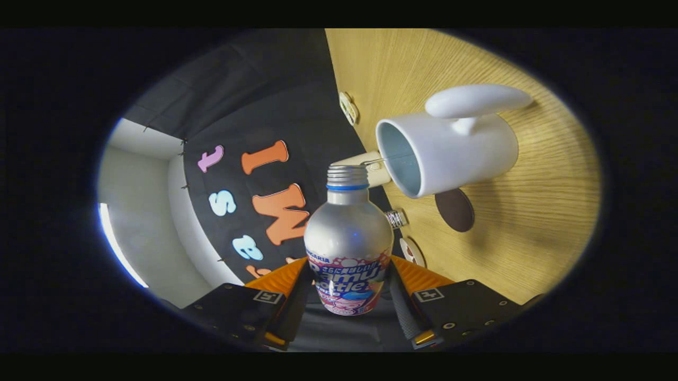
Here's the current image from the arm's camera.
- What is the depth of the white mug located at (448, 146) relative to the silver bottle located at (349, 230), as seen from the camera: closer or farther?
A. farther
B. closer
- B
- Which way does the white mug need to move, left or right, to be horizontally centred in the photo?
A. right
B. left
- B
- With fingers that open to 3 centimeters, is the silver bottle narrow enough for the gripper to close around it?
A. No
B. Yes
- A
- Pick down or up: on screen, which way is the silver bottle from the white mug?
A. down
B. up
- A
